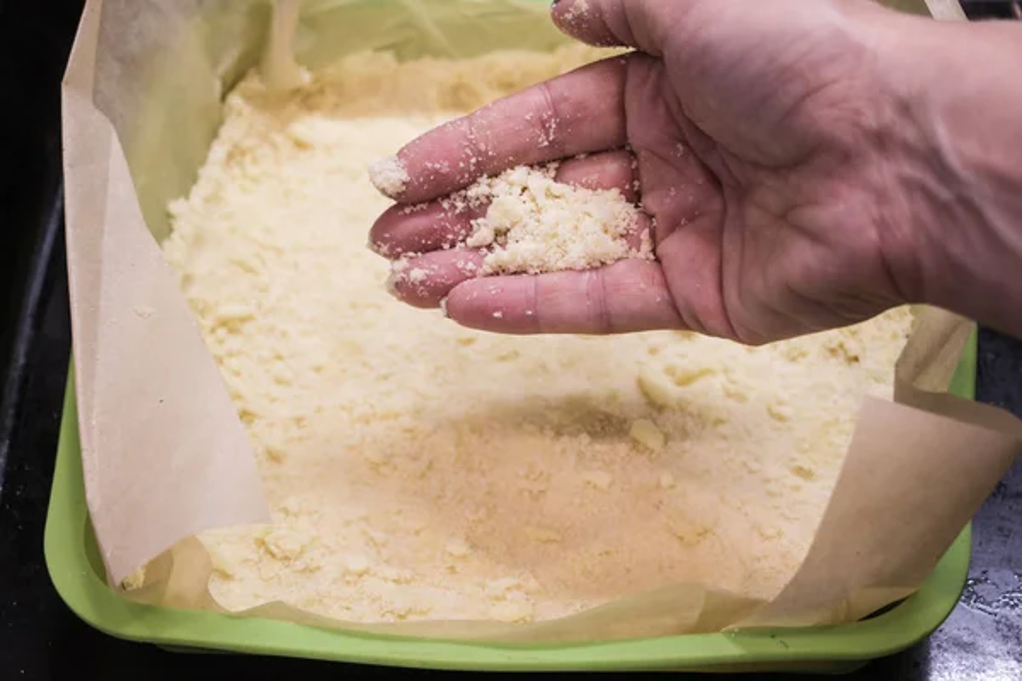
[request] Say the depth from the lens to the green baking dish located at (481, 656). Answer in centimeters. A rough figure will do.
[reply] Somewhere near 43 cm.
